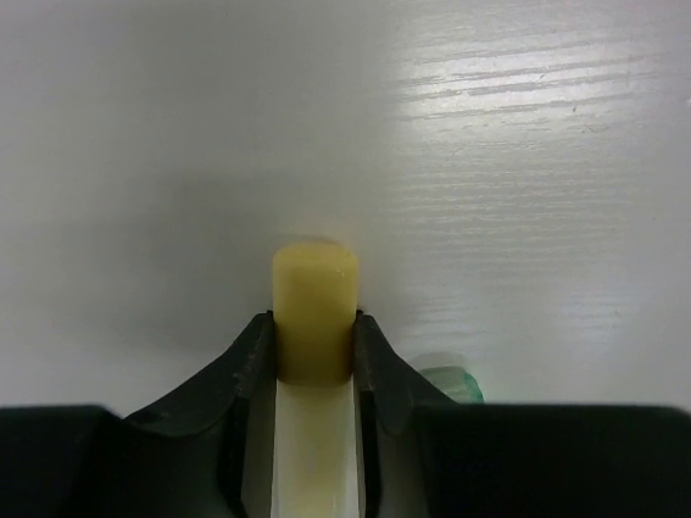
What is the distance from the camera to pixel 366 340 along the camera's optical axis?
0.385ft

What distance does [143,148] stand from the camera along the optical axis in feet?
0.43

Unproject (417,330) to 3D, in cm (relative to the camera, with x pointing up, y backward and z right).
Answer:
(-2.3, -15.0, 2.2)

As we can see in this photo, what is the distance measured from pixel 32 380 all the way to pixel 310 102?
129 mm

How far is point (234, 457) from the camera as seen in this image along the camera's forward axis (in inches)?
3.07

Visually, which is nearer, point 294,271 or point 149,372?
point 294,271

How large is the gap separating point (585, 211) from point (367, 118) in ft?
0.22

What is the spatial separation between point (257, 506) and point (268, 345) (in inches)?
1.47

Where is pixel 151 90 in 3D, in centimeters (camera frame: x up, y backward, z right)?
(4.5, -12.6, -5.1)

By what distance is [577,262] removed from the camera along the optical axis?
142mm

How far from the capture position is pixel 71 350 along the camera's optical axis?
0.499 ft

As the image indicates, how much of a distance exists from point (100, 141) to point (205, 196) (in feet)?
0.10

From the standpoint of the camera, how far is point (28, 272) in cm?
14.3

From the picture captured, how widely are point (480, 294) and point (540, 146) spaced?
0.05 metres

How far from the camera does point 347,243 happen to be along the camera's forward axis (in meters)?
0.14

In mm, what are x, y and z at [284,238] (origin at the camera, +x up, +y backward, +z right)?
(6, -140, -18)

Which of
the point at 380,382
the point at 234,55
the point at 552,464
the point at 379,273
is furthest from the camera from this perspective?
the point at 379,273

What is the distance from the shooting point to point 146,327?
14.9 centimetres

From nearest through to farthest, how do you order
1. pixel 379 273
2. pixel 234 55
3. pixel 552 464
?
pixel 552 464 → pixel 234 55 → pixel 379 273

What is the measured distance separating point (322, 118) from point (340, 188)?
0.064 ft

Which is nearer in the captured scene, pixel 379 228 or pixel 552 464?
pixel 552 464

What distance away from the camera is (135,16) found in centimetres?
12.0

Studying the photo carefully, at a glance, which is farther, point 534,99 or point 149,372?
point 149,372
